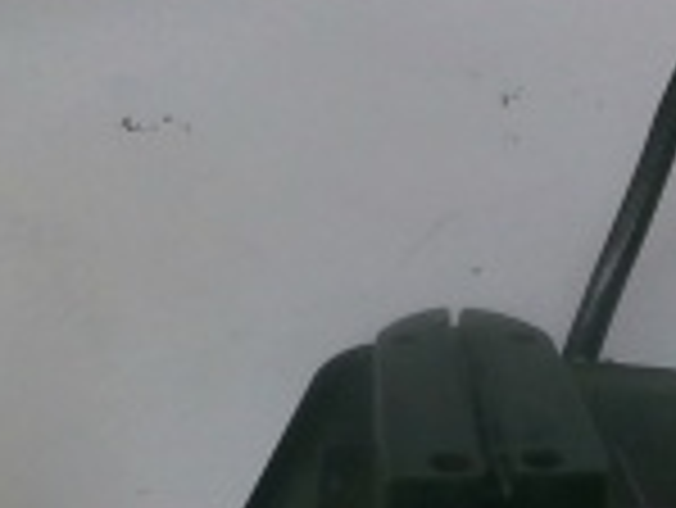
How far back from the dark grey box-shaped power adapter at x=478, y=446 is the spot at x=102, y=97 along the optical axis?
28.5 cm.
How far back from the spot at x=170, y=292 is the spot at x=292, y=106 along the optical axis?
7.1 cm.
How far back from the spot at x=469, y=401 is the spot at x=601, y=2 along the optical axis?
26.6 cm.
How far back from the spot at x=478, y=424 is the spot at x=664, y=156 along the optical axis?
11.8 cm.
